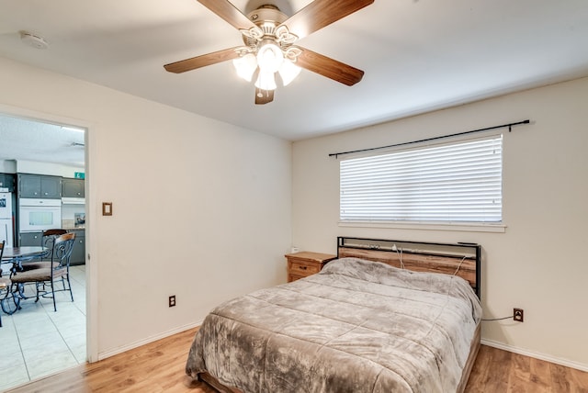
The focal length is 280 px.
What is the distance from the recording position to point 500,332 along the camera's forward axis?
267cm

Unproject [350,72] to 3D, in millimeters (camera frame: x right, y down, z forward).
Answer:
(345, -759, 1691)

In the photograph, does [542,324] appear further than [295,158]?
No

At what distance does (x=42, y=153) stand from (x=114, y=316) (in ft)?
15.7

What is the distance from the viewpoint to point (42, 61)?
6.86ft

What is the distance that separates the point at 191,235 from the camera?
3168 mm

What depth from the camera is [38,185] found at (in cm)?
637

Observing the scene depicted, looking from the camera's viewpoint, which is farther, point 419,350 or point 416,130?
point 416,130

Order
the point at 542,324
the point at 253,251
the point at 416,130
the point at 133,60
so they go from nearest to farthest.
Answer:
1. the point at 133,60
2. the point at 542,324
3. the point at 416,130
4. the point at 253,251

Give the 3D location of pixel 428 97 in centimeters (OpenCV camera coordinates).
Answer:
(133, -98, 274)

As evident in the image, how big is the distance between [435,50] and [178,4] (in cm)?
167

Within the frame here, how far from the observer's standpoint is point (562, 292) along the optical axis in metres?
2.39

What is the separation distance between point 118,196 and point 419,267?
3.16 metres

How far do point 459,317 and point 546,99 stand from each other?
211 centimetres

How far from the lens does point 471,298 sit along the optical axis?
2453 millimetres

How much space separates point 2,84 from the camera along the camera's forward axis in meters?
2.05

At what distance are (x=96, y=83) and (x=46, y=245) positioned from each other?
14.9 feet

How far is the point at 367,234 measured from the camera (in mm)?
3627

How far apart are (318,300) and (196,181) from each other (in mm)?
1929

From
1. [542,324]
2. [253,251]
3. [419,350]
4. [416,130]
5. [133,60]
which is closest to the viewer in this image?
[419,350]

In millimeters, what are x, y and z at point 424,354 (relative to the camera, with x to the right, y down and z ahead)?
(687, 838, 1467)

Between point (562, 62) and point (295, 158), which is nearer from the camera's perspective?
point (562, 62)

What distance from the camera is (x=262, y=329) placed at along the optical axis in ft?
5.88
